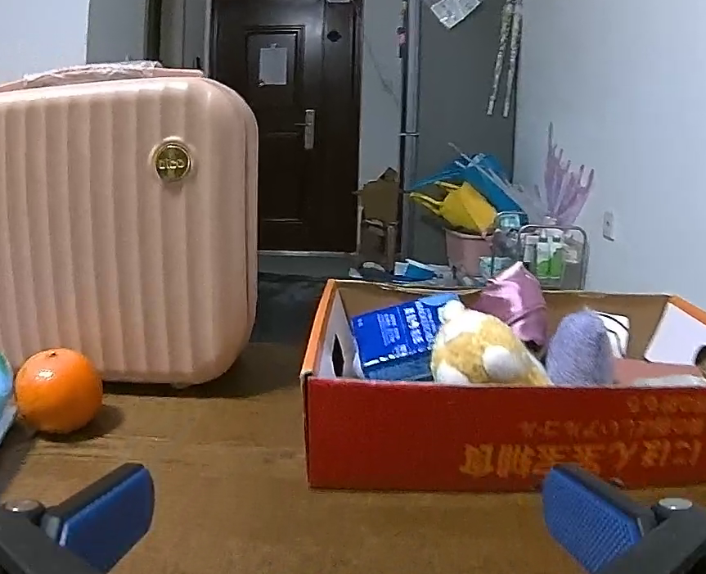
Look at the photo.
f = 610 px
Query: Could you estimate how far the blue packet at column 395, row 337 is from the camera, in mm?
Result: It's roughly 396 millimeters from the lens.
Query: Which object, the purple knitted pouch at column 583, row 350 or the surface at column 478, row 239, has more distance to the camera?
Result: The surface at column 478, row 239 is further away.
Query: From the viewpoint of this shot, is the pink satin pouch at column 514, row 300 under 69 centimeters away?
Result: Yes.
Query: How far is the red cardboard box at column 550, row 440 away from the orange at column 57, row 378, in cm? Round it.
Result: Best guess: 31 centimeters.
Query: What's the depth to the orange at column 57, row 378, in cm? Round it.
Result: Depth: 37 centimeters.
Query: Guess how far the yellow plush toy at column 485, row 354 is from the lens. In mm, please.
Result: It's 328 millimeters away.
